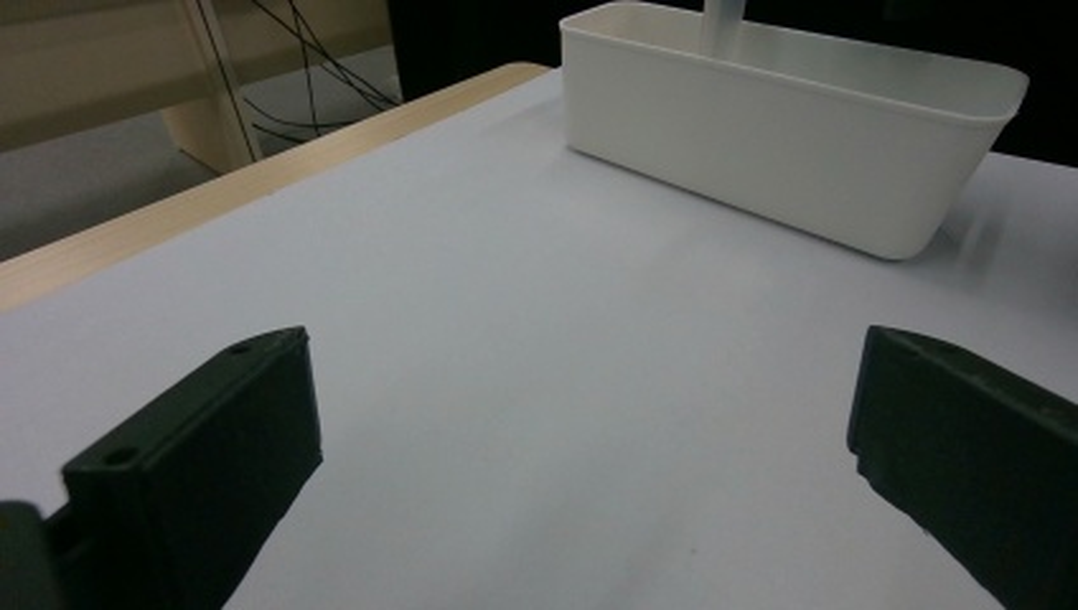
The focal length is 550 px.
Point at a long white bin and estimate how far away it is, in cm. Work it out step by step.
Location: (830, 133)
Edge pixels: (566, 95), (974, 167)
Apparent size = √((974 − 566)² + (167 − 95)²) = 414 px
Actual size ≈ 25.7 cm
Depth = focal length × actual size ÷ apparent size = 550 × 25.7 ÷ 414 = 34.1 cm
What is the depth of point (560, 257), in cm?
34.6
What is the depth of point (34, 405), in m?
0.247
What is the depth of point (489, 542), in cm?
20.5
